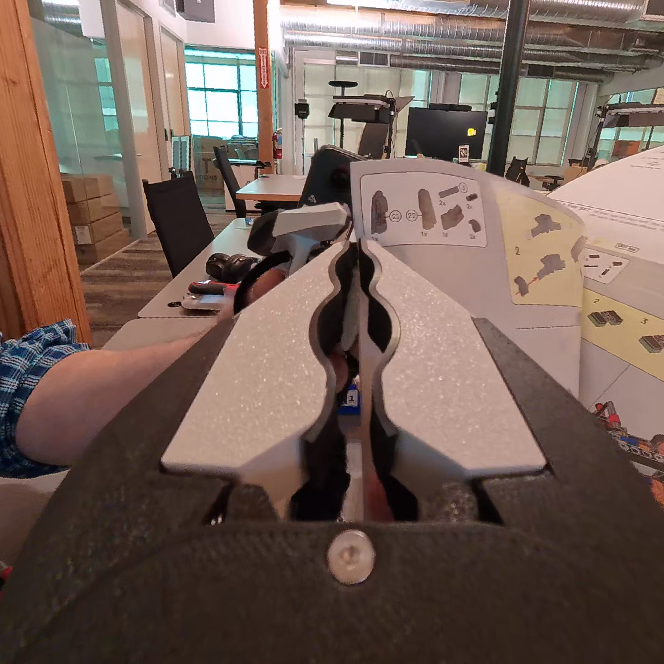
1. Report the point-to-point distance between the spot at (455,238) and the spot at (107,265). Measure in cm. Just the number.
411.3
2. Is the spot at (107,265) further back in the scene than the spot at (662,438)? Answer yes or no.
yes
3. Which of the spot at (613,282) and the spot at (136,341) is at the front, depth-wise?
spot at (613,282)
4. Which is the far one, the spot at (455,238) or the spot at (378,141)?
spot at (378,141)
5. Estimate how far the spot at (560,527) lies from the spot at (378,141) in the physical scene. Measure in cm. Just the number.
225.9
